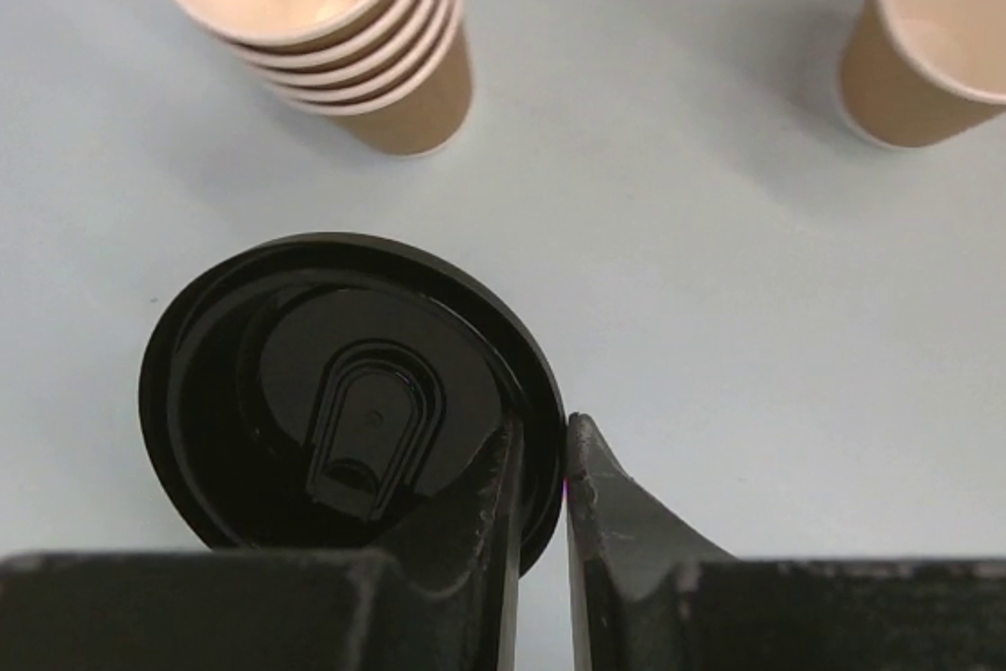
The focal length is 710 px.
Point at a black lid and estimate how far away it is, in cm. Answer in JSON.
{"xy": [328, 375], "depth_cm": 16.3}
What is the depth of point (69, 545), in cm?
34.6
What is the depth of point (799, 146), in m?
0.330
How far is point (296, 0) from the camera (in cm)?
27.6
